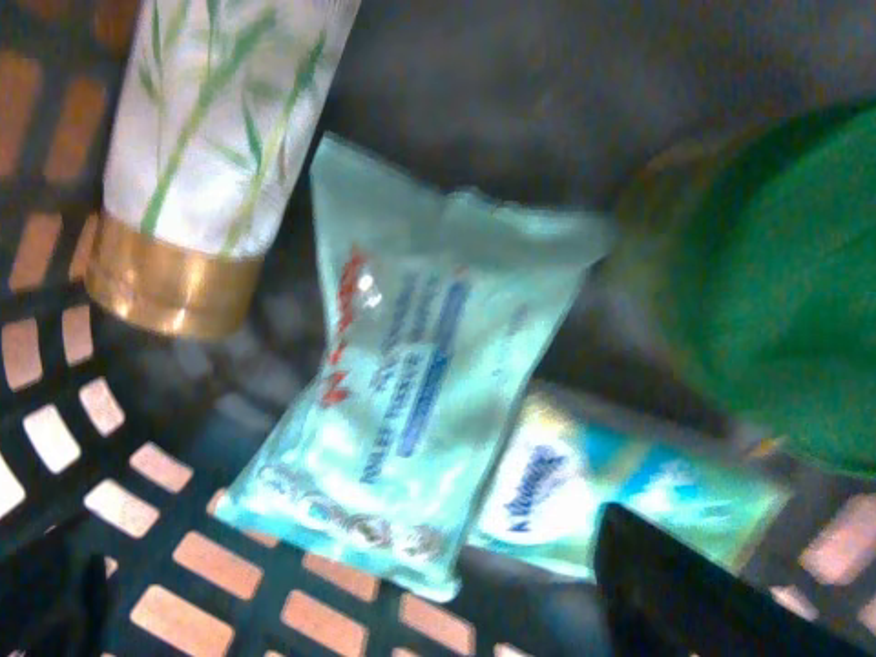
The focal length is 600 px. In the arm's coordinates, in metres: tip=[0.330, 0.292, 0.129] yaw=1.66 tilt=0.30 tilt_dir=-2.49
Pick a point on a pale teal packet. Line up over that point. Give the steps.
Pale teal packet: pixel (407, 413)
Going straight down, the gripper lands at: (393, 405)
Offset right in the picture ~ 0.004 m
Offset up in the picture ~ -0.001 m
Picture right, in the arm's axes = (cos(yaw), sin(yaw)) = (cos(1.66), sin(1.66)) = (-0.089, 0.996)
Picture up, in the arm's axes = (-sin(yaw), cos(yaw)) = (-0.996, -0.089)
Move = offset right * picture right + offset up * picture up = 0.004 * (-0.089, 0.996) + (-0.001) * (-0.996, -0.089) = (0.001, 0.004) m
New position = tip + move = (0.330, 0.292) + (0.001, 0.004) = (0.331, 0.296) m
Length of the move = sqrt(0.001**2 + 0.004**2) = 0.004 m
Already lined up (within 0.02 m)? 0.004 < 0.02, so yes
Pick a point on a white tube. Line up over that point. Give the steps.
White tube: pixel (216, 148)
Going straight down, the gripper lands at: (393, 405)
Offset right in the picture ~ -0.043 m
Offset up in the picture ~ 0.067 m
Picture right, in the arm's axes = (cos(yaw), sin(yaw)) = (cos(1.66), sin(1.66)) = (-0.089, 0.996)
Picture up, in the arm's axes = (-sin(yaw), cos(yaw)) = (-0.996, -0.089)
Move = offset right * picture right + offset up * picture up = -0.043 * (-0.089, 0.996) + 0.067 * (-0.996, -0.089) = (-0.063, -0.049) m
New position = tip + move = (0.330, 0.292) + (-0.063, -0.049) = (0.267, 0.243) m
Length of the move = sqrt((-0.063)**2 + (-0.049)**2) = 0.080 m
Already lined up (within 0.02 m)? 0.080 >= 0.02, so no
